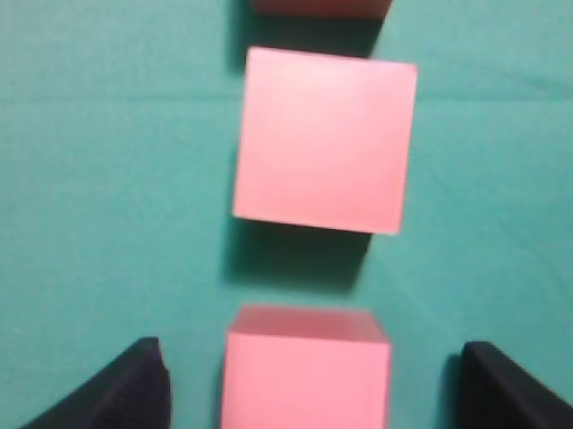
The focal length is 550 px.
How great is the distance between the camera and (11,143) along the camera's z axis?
13.0 centimetres

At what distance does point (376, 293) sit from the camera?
12.8 centimetres

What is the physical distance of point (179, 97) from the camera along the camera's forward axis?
12.8 cm

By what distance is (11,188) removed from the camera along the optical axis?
130 mm

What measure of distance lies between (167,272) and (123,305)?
0.013m

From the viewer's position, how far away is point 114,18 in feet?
0.419

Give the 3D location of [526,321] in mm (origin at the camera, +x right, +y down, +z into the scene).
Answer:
(56, 25, 127)

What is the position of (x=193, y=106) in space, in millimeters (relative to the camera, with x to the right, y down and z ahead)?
(-21, -25, 128)

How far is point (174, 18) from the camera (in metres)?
0.127

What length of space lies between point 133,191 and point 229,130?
0.026 m

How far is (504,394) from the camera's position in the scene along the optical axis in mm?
92

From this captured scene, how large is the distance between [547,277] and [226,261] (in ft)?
0.247

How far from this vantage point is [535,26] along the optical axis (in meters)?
0.125

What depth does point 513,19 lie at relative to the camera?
0.125 m

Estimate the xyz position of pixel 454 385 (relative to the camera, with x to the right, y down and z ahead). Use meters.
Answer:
(0.040, 0.040, 0.128)

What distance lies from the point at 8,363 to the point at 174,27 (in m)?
0.086

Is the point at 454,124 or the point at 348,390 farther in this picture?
the point at 454,124

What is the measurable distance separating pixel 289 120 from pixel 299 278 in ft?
0.145

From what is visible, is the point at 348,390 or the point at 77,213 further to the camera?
the point at 77,213

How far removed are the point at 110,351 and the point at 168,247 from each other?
0.027 meters

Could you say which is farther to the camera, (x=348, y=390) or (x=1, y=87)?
(x=1, y=87)
